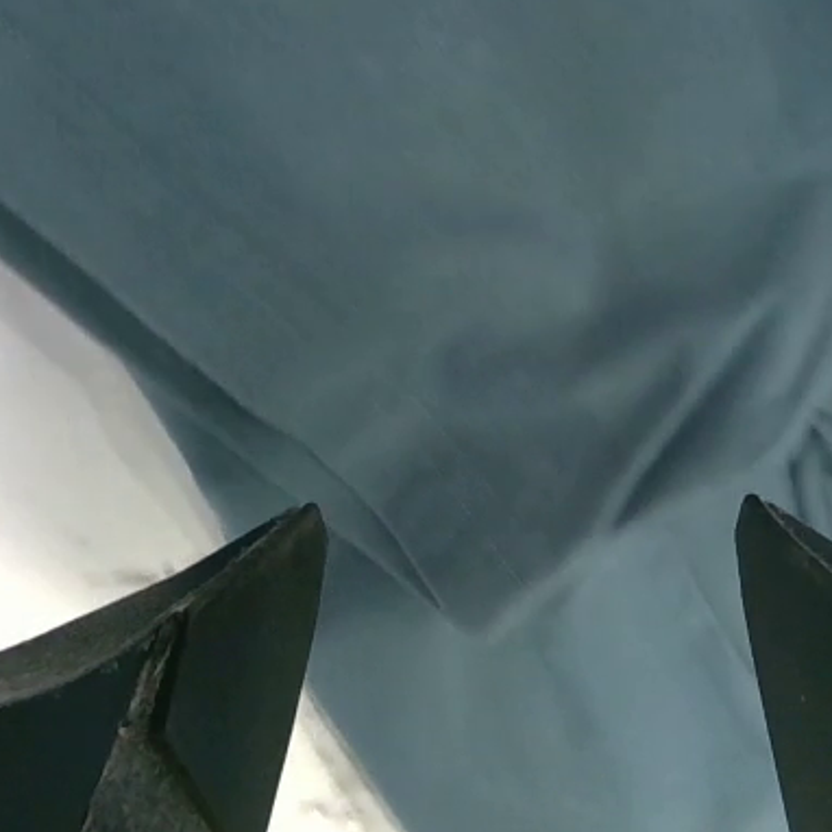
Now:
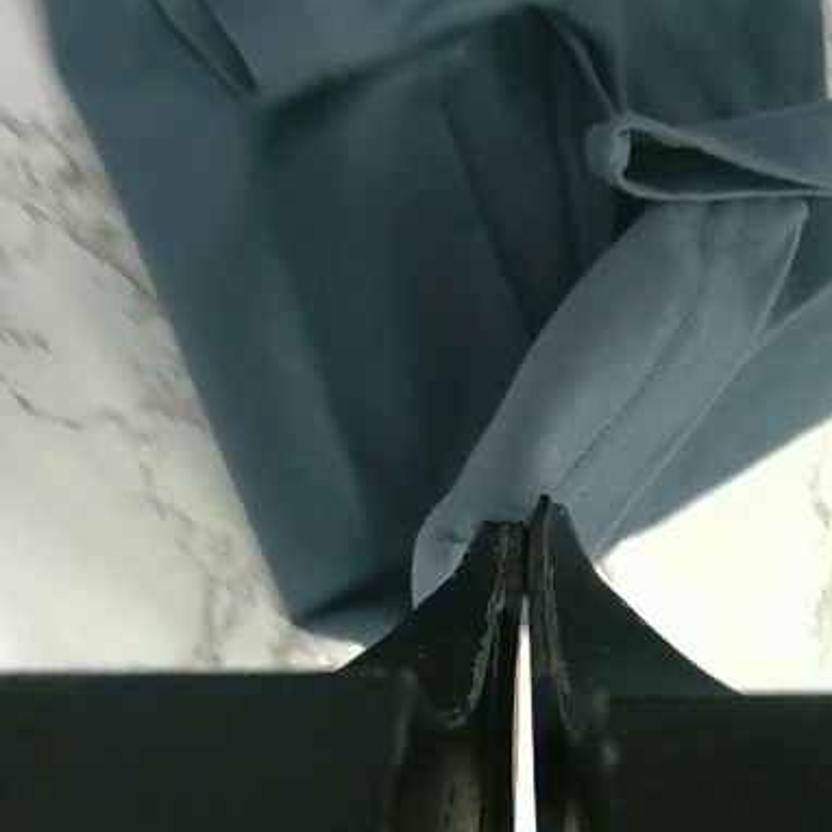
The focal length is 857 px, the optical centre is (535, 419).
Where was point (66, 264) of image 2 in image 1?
hidden
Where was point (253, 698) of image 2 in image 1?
on the gripper
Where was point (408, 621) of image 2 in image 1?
on the gripper
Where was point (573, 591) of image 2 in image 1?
on the gripper
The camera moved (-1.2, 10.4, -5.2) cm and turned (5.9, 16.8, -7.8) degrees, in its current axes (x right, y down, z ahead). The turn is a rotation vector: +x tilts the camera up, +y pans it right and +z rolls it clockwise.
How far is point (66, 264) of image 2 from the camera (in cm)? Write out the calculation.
Match in image 1: hidden, so can't triangulate
Estimated depth ~ 20.0 cm
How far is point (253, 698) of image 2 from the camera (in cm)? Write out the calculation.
Match in image 1: it moves with the camera, so can't triangulate
Estimated depth ~ 3.5 cm
